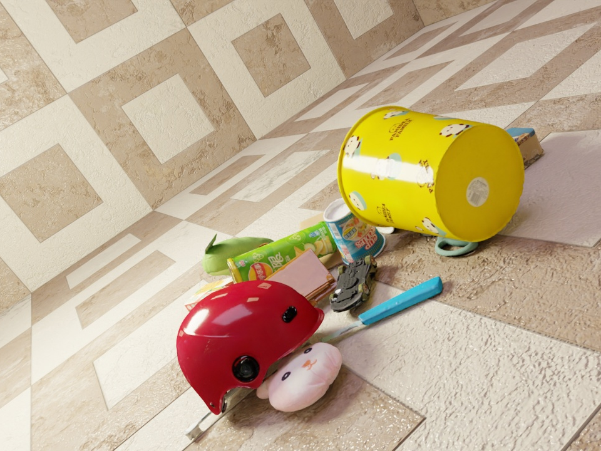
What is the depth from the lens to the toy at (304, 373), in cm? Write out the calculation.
Edge pixels: (272, 407), (337, 348)
Physical size across the view ≈ 12.9 cm
Size in pixels = √((337 − 272)² + (407 − 348)²) = 88 px
Focal length ≈ 570 px
Distance = focal length × physical size / size in pixels = 570 × 12.9 / 88 = 83.6 cm
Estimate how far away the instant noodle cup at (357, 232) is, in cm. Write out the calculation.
Edge pixels: (340, 198), (366, 256)
Physical size across the view ≈ 12.4 cm
Size in pixels = √((366 − 340)² + (256 − 198)²) = 64 px
Distance = focal length × physical size / size in pixels = 570 × 12.4 / 64 = 110.4 cm
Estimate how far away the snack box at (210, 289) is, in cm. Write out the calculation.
Edge pixels: (184, 307), (230, 277)
Physical size across the view ≈ 12.8 cm
Size in pixels = √((230 − 184)² + (307 − 277)²) = 55 px
Distance = focal length × physical size / size in pixels = 570 × 12.8 / 55 = 132.7 cm
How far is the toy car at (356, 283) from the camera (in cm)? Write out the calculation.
Edge pixels: (372, 256), (333, 311)
Physical size across the view ≈ 11.8 cm
Size in pixels = √((372 − 333)² + (311 − 256)²) = 67 px
Distance = focal length × physical size / size in pixels = 570 × 11.8 / 67 = 100.4 cm
